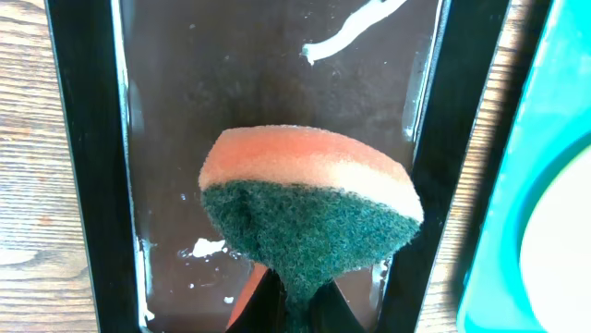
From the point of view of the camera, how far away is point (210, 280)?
20.8cm

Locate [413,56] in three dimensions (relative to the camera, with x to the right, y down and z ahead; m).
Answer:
(0.065, -0.062, 0.167)

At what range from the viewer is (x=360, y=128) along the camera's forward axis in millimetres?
179

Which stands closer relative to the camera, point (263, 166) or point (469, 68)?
point (263, 166)

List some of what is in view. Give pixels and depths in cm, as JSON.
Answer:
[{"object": "orange-and-green sponge", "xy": [309, 208], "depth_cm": 6.4}, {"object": "black tray", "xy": [88, 166], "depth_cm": 14.7}]

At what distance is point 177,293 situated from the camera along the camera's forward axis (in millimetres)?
210

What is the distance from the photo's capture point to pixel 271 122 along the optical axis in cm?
17.5

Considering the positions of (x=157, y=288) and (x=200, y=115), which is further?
(x=157, y=288)

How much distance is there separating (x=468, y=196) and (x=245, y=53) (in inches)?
6.73

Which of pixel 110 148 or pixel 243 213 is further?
pixel 110 148

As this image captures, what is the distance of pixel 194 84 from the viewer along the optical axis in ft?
0.54

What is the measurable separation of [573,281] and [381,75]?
0.22m

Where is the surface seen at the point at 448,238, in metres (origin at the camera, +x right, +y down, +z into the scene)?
(0.108, 0.050, 0.213)

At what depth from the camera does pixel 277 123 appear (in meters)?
0.17

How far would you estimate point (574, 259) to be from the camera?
218mm

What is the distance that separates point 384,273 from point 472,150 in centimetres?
10.3

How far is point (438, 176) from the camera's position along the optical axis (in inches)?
6.71

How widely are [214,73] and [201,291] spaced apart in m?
0.15
